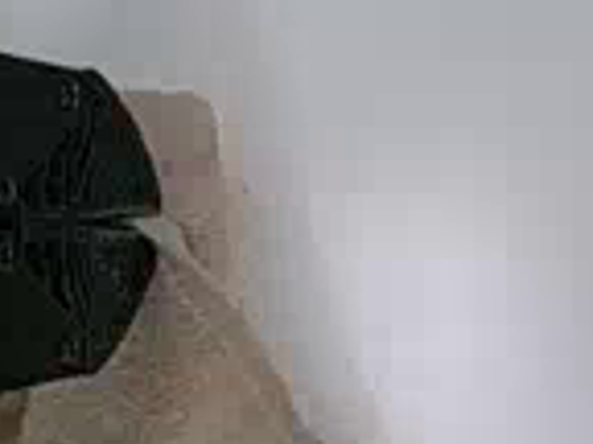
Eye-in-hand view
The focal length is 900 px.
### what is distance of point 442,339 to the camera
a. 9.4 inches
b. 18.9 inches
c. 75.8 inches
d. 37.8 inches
b

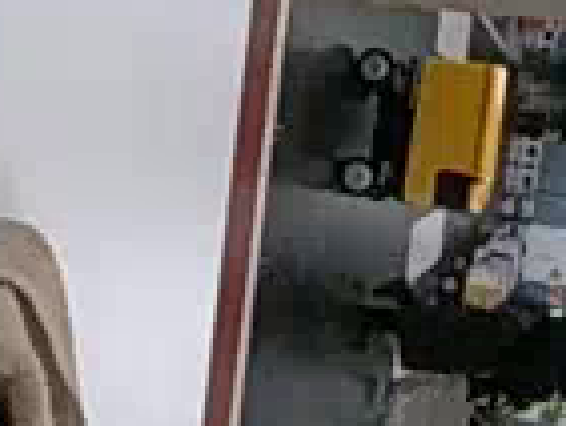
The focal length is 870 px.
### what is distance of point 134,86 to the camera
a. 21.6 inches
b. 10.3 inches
a

